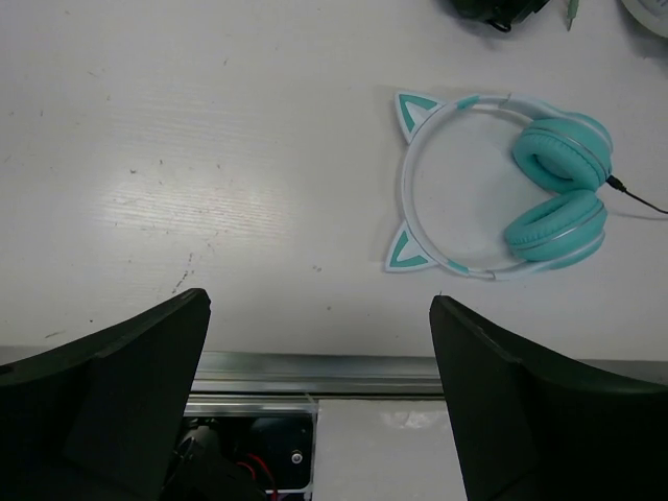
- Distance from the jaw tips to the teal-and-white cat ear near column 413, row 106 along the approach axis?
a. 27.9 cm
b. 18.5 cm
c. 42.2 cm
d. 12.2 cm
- a
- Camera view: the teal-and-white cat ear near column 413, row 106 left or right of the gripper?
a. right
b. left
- a
